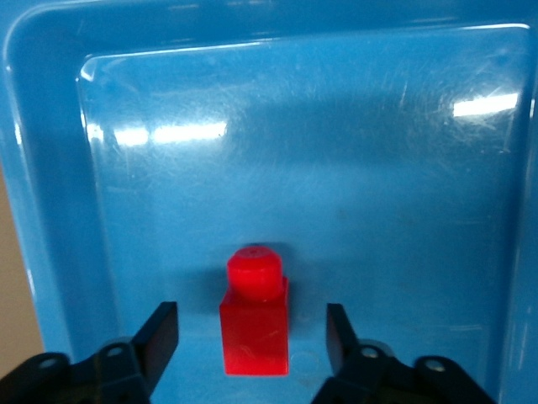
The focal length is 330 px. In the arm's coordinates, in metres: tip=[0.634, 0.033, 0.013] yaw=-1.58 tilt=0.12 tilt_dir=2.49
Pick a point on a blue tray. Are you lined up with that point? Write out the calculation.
Blue tray: pixel (354, 136)
Where the gripper would land: (251, 328)
Offset right in the image ≈ 0.050 m
Offset up in the image ≈ 0.094 m
Image right, in the arm's axes = (cos(yaw), sin(yaw)) = (cos(-1.58), sin(-1.58)) = (-0.009, -1.000)
Image up, in the arm's axes = (-sin(yaw), cos(yaw)) = (1.000, -0.009)
Move = offset right · image right + offset up · image up = 0.050 · (-0.009, -1.000) + 0.094 · (1.000, -0.009) = (0.094, -0.051) m
Target = tip + move = (0.634, 0.033) + (0.094, -0.051) = (0.728, -0.018) m
Length of the move = √(0.094² + (-0.051)²) = 0.107 m
Lined up (within 0.02 m)? 0.107 ≥ 0.02, so no
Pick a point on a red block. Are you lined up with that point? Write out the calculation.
Red block: pixel (255, 302)
Where the gripper would land: (251, 328)
Offset right in the image ≈ 0.004 m
Offset up in the image ≈ 0.021 m
Image right, in the arm's axes = (cos(yaw), sin(yaw)) = (cos(-1.58), sin(-1.58)) = (-0.009, -1.000)
Image up, in the arm's axes = (-sin(yaw), cos(yaw)) = (1.000, -0.009)
Move = offset right · image right + offset up · image up = 0.004 · (-0.009, -1.000) + 0.021 · (1.000, -0.009) = (0.021, -0.004) m
Target = tip + move = (0.634, 0.033) + (0.021, -0.004) = (0.655, 0.029) m
Length of the move = √(0.021² + (-0.004)²) = 0.021 m
Lined up (within 0.02 m)? 0.021 ≥ 0.02, so no
